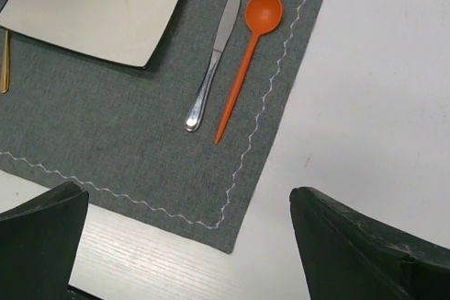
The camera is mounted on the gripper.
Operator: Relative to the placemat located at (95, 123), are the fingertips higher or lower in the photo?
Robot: Lower.
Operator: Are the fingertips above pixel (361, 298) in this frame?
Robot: Yes.
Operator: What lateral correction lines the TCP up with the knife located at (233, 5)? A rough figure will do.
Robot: 5 cm right.
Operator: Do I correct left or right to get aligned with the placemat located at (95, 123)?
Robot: Left.
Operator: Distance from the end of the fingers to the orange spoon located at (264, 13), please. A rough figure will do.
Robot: 31 cm.
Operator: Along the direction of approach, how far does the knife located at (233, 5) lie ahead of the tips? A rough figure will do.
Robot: 31 cm.
